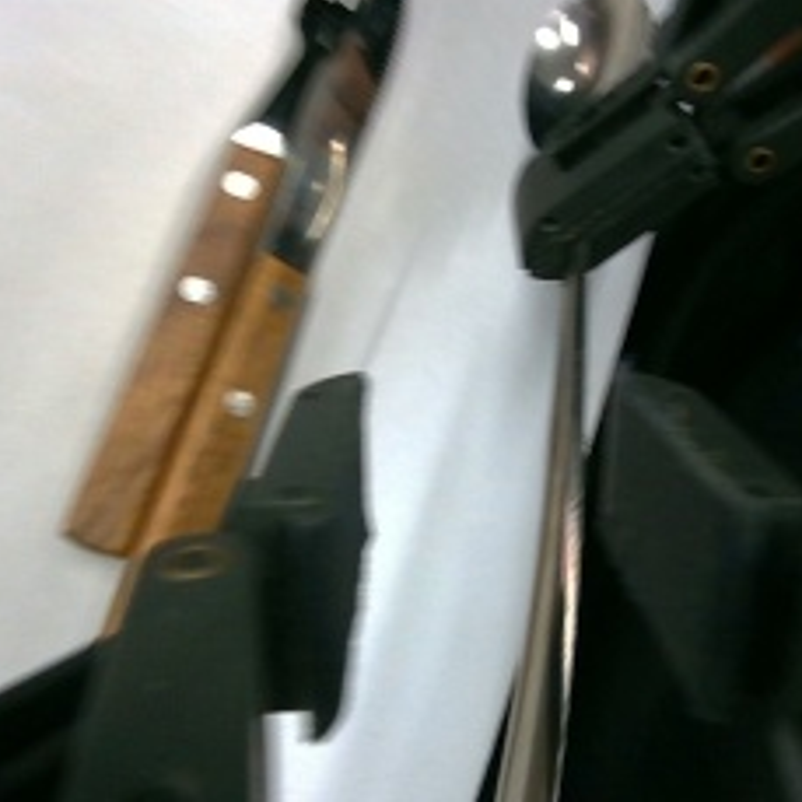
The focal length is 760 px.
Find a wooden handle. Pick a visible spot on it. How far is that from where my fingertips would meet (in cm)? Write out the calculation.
Where the fingertips would meet: at (491, 433), depth: about 11.4 cm
Wooden handle: at (103, 520), depth: about 16.3 cm
Ahead = object depth - fingertip depth = 16.3 - 11.4 = 4.9 cm
Right of the fingertips: about -7.9 cm
Down from the fingertips: about 2.2 cm
Distance = sqrt(ahead^2 + right^2 + down^2) = sqrt(4.9^2 + (-7.9)^2 + 2.2^2) = 9.6 cm
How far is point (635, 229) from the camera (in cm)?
15.4
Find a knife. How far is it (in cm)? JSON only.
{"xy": [341, 12], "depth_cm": 21.1}
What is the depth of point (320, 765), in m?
0.168
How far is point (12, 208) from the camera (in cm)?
18.7
